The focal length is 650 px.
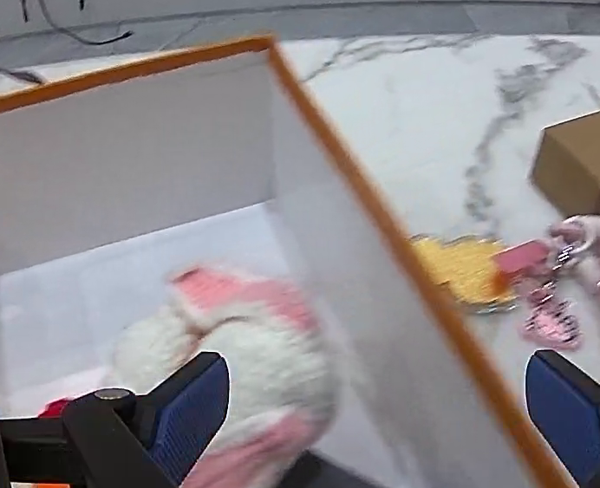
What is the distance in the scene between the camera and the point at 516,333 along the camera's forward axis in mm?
328

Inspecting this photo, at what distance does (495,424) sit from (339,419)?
4.71 inches

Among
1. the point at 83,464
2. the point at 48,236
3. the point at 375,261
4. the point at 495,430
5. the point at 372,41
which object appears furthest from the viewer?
the point at 372,41

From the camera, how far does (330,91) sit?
47.7 centimetres

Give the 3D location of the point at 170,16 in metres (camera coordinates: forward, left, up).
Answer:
(1.363, 0.298, 0.501)

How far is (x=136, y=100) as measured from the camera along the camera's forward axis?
1.010ft

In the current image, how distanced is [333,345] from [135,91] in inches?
6.27

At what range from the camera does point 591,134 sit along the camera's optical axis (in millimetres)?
370

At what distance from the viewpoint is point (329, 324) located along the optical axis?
1.093 ft

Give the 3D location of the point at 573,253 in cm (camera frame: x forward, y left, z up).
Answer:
(34.1, -15.3, -0.6)

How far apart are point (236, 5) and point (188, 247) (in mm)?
1132

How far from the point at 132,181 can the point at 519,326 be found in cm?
22.2

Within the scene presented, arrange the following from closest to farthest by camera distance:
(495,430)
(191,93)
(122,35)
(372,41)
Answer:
1. (495,430)
2. (191,93)
3. (372,41)
4. (122,35)

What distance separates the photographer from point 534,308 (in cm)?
33.7

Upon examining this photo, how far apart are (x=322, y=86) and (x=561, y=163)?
7.65 inches

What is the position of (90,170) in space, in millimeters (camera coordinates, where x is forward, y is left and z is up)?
(328, 111, 37)

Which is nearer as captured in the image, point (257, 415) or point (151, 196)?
point (257, 415)

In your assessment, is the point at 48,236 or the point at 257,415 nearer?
the point at 257,415

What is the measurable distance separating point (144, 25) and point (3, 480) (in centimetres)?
140.5

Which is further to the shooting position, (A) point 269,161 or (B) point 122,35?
(B) point 122,35

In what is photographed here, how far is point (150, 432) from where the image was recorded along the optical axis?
10.2 cm

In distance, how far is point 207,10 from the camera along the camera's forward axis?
1369 mm

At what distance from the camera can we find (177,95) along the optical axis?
315 mm
